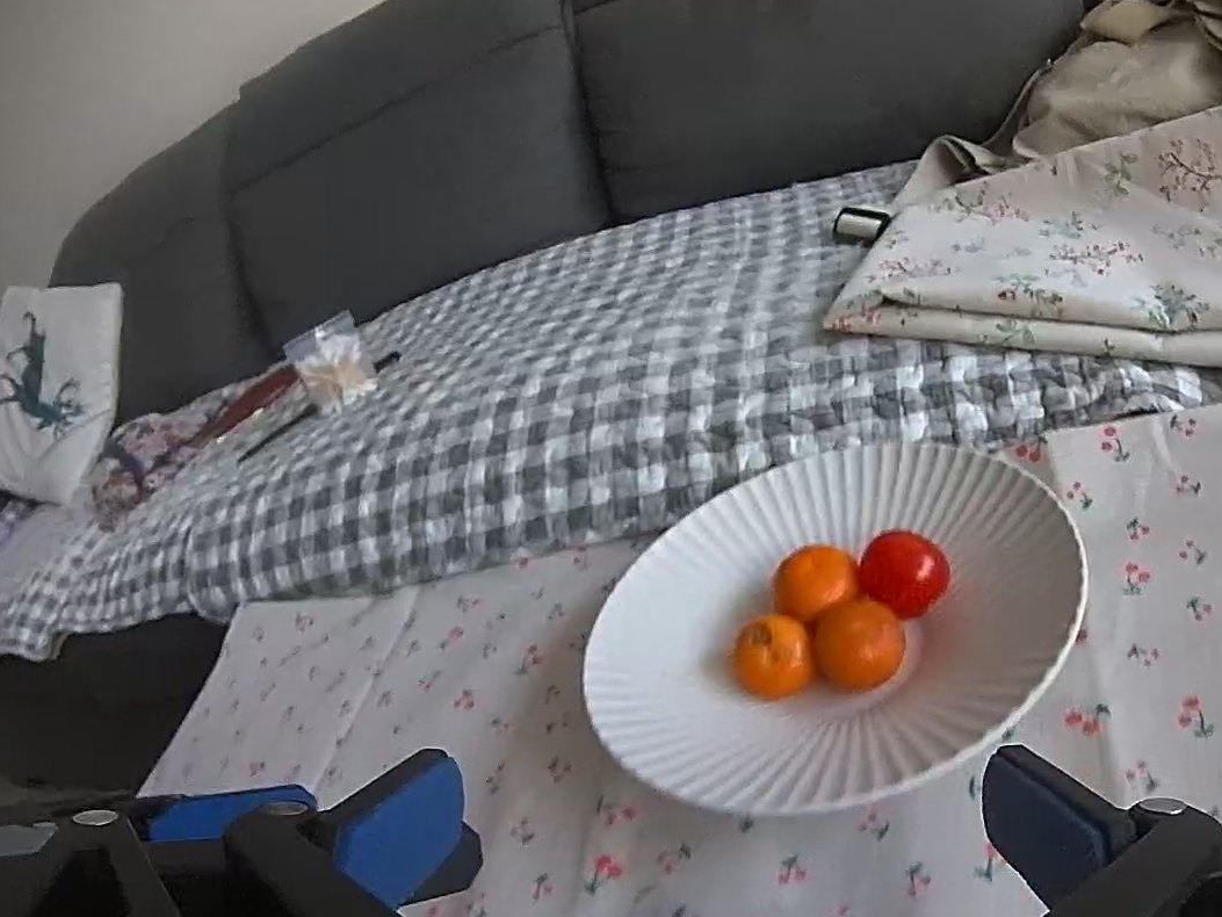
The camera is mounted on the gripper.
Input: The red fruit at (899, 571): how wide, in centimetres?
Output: 3.8 centimetres
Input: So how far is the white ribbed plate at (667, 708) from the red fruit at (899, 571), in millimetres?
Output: 113 millimetres or so.
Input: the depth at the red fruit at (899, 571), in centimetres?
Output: Somewhere near 35.9 centimetres.
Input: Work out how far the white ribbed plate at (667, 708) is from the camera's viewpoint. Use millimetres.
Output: It's roughly 363 millimetres from the lens.
